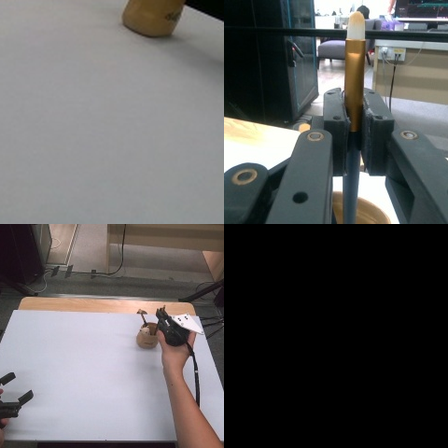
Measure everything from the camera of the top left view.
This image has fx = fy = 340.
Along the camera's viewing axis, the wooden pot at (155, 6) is 47.3cm out.
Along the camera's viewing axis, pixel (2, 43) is 34.2cm out.
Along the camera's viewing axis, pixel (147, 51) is 44.2cm out.
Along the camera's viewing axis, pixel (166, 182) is 23.9cm out.
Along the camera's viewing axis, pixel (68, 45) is 38.8cm out.
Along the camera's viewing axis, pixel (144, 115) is 30.5cm out.
